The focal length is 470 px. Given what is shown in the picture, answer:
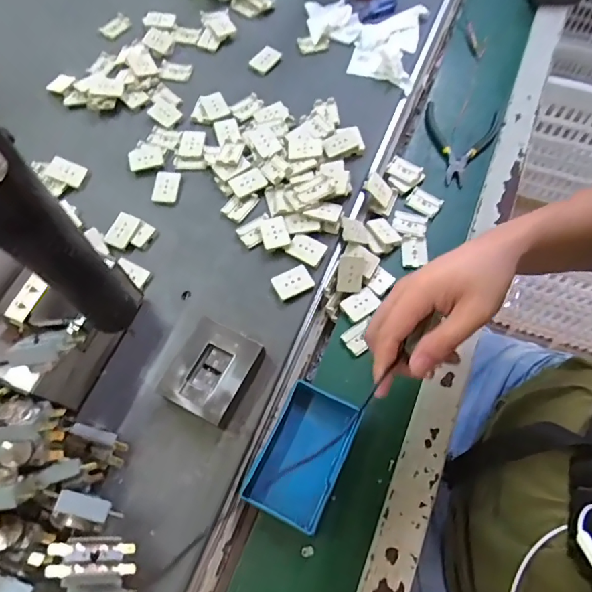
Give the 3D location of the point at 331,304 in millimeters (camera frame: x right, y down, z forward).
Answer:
(37, 9, 491)

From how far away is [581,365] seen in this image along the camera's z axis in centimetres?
46.5

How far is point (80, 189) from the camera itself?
525 millimetres

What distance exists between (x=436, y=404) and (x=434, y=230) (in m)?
0.20

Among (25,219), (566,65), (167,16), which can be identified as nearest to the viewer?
(25,219)

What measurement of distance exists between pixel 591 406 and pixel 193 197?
1.414 ft

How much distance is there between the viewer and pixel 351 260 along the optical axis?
1.600 ft

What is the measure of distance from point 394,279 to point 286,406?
176 mm

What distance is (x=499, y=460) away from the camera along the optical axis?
43.0 centimetres

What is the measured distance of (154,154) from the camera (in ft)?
1.76

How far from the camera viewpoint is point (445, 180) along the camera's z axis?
1.846ft

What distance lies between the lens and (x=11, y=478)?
0.34 meters

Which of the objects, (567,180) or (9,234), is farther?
(567,180)

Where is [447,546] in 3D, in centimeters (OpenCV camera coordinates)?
(16.2, 27.0, 50.8)

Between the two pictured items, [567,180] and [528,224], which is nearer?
[528,224]

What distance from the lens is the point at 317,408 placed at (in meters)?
0.45

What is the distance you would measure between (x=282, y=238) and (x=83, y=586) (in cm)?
33.3

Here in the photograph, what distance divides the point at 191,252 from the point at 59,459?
8.81 inches

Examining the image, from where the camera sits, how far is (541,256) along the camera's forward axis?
0.38 metres

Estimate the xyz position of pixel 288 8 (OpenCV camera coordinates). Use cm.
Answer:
(-1.0, -38.4, 63.1)

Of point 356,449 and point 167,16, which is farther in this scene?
point 167,16

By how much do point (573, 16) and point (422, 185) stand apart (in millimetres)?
1361

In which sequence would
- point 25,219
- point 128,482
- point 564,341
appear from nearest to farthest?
point 25,219 → point 128,482 → point 564,341
